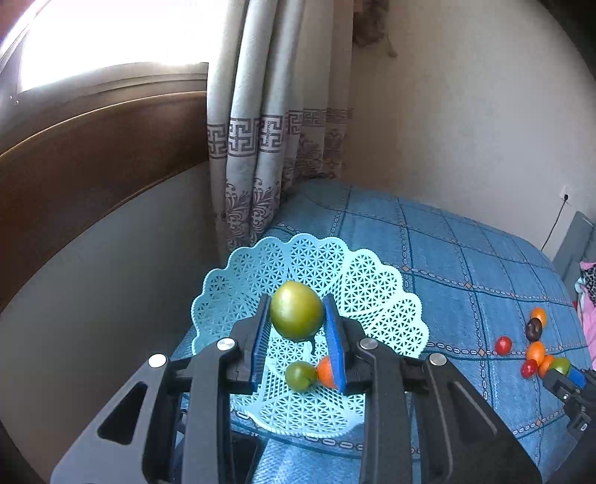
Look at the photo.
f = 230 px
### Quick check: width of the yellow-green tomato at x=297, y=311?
Roughly 2.8 centimetres.

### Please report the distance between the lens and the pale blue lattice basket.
Looks like 25.5 centimetres.

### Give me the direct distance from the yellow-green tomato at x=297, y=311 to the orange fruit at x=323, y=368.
I get 10.1 centimetres.

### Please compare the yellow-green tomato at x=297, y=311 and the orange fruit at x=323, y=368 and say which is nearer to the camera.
The yellow-green tomato is closer to the camera.

